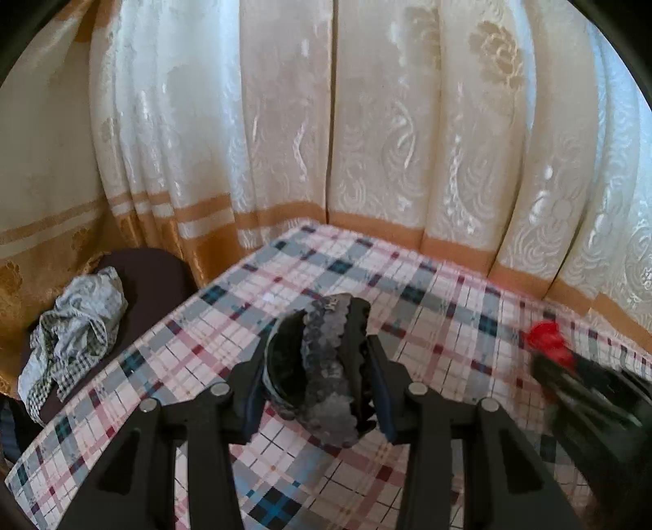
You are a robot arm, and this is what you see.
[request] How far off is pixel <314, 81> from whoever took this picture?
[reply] about 8.7in
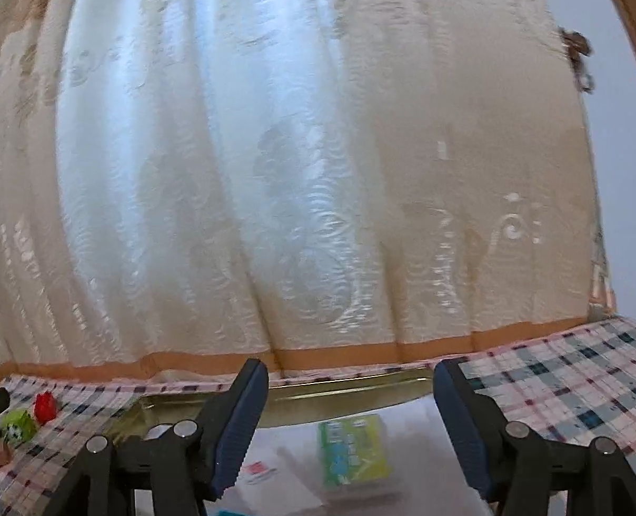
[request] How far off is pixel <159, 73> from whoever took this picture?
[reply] about 12.6in
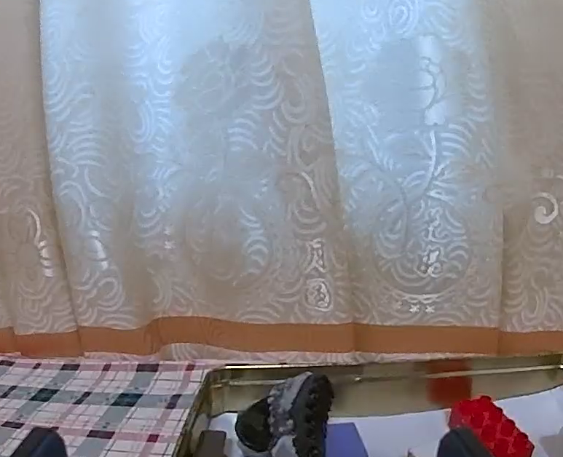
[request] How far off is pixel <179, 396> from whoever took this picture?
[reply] about 13.6in
